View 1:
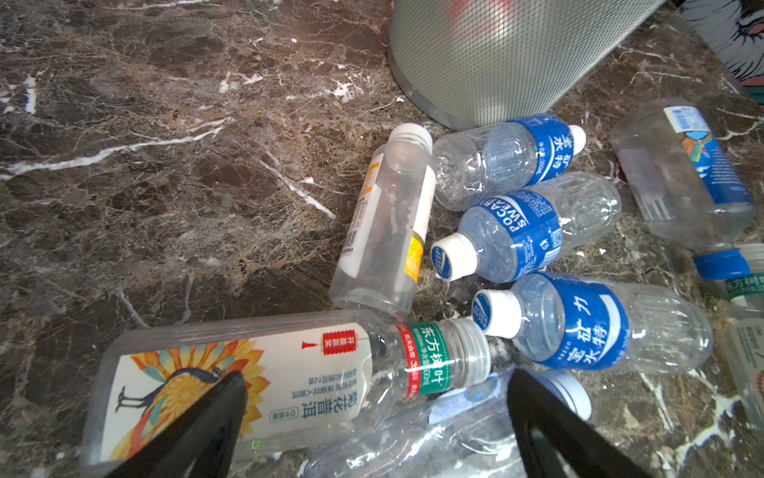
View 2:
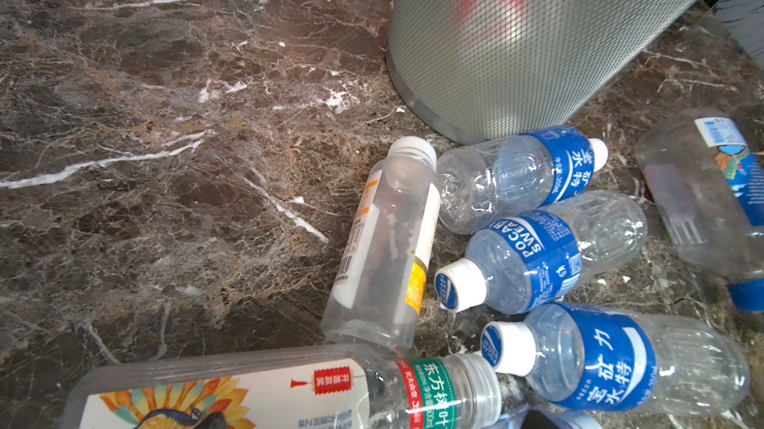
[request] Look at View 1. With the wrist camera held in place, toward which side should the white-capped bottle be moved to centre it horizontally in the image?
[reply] left
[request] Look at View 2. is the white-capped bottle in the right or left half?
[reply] right
